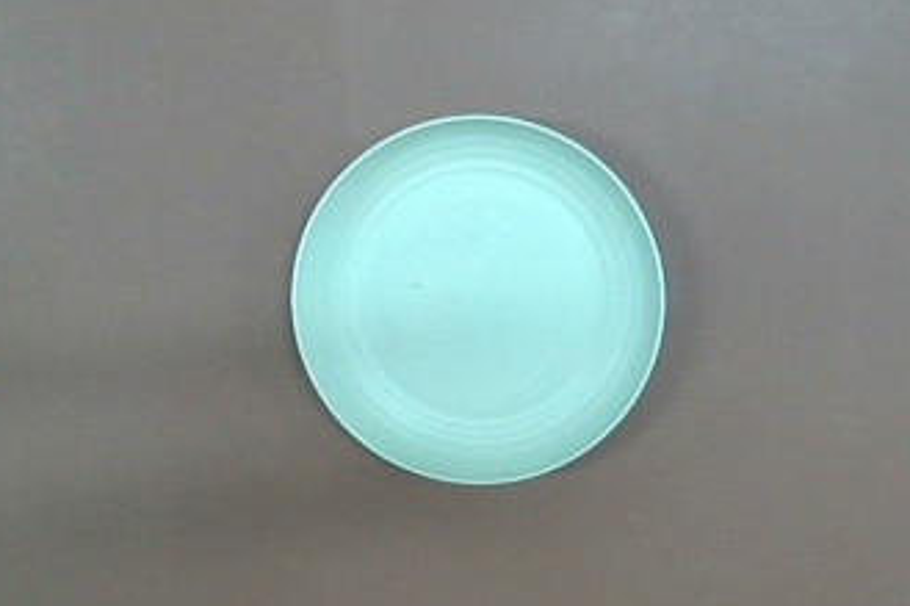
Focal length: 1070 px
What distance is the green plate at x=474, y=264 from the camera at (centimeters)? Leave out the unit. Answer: 65.3
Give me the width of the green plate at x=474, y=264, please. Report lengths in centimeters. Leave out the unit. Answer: 22.3
